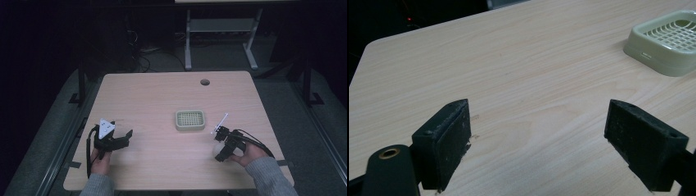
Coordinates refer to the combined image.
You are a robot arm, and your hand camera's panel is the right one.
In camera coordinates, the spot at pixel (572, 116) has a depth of 0.195 m.
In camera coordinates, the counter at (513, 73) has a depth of 0.255 m.
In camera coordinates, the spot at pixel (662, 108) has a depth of 0.192 m.
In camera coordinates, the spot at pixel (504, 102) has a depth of 0.220 m.
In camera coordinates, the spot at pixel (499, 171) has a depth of 0.163 m.
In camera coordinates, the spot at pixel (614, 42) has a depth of 0.283 m.
